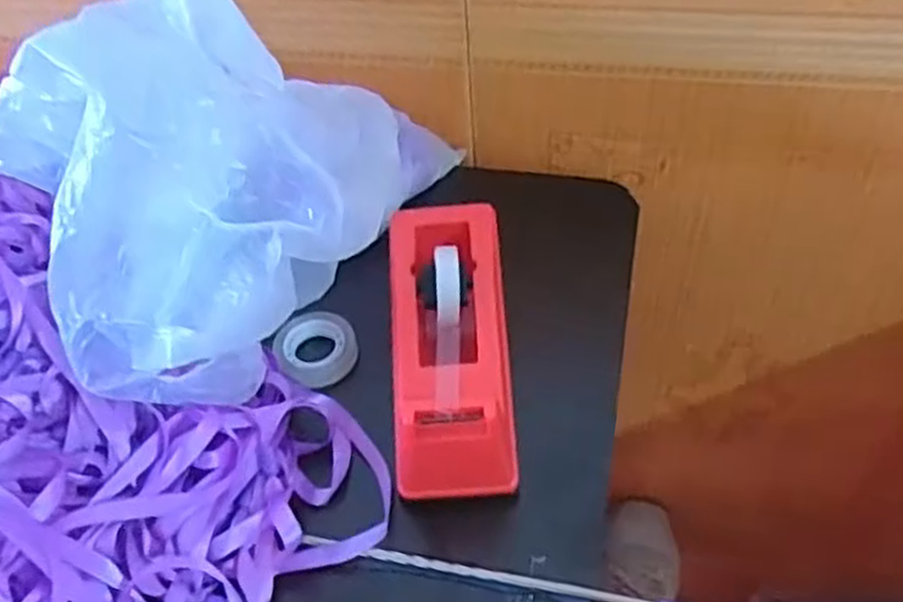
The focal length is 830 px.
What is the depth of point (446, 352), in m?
0.403
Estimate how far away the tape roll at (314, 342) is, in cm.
48.3
